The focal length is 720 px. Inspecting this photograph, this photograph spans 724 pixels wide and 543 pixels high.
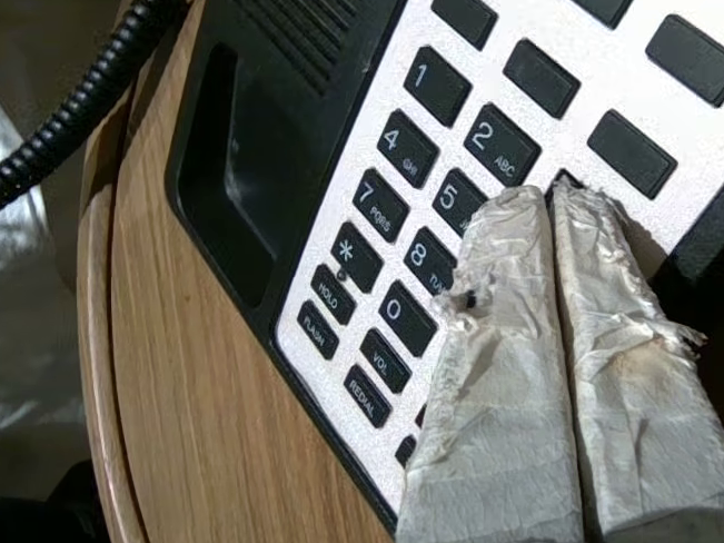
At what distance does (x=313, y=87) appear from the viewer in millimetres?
173

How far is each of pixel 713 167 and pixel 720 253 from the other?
0.013 m

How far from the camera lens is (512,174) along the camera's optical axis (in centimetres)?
13.0

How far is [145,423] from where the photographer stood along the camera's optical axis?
1.098ft

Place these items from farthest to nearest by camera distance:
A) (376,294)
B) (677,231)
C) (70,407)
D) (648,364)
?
(70,407) > (376,294) > (677,231) > (648,364)

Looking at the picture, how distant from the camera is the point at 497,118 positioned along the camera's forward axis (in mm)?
130

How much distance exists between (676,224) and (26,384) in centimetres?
59.2

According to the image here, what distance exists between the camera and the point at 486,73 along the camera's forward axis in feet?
0.430

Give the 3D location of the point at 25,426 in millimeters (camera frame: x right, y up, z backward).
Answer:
(-268, -126, -636)

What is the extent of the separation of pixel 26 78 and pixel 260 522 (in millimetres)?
358

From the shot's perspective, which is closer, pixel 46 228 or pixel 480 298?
pixel 480 298

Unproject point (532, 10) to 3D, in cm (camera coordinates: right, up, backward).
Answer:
(3.0, 4.6, -12.2)

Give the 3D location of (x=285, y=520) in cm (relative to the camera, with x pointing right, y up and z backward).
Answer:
(-2.6, -8.9, -26.5)

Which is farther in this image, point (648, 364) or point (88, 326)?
point (88, 326)

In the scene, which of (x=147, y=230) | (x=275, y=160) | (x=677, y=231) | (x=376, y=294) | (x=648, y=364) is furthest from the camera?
(x=147, y=230)

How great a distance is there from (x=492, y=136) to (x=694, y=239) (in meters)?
0.044

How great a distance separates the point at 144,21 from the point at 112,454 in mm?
189

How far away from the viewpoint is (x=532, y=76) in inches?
4.82

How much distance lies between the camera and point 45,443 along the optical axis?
65.6 centimetres

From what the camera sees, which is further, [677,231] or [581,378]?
[677,231]

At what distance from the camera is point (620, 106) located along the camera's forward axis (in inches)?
4.36

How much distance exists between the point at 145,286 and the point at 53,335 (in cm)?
29.4

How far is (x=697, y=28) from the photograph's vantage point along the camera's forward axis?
9.9 centimetres
